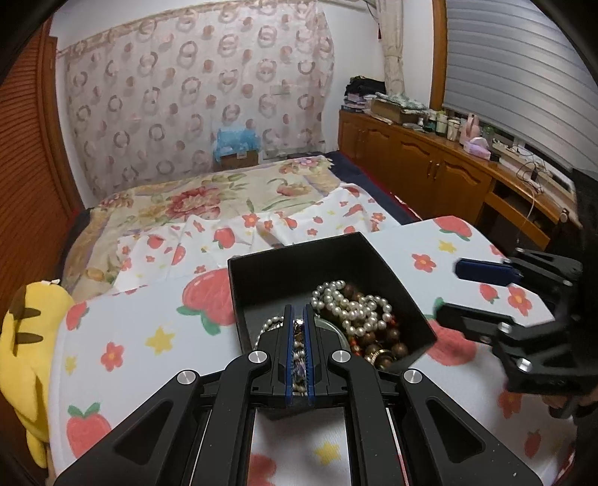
Between the spot at pixel (108, 237) and the spot at pixel (389, 280), which is further from where the shot was taken?
Answer: spot at pixel (108, 237)
What's the depth of the spot at pixel (222, 213) in this frame, in inches? Digits only.
Answer: 34.4
Depth reading at the spot at pixel (209, 224), in inches? Digits only.
Answer: 30.4
Depth to the spot at pixel (458, 296), please. Use inches. Digits only.
Answer: 8.8
does the spot at pixel (320, 295) exceed 19 inches in distance from the camera
(Y/N)
Answer: N
Depth to the spot at pixel (150, 128), please. Use inches. Digits only.
Answer: 52.2
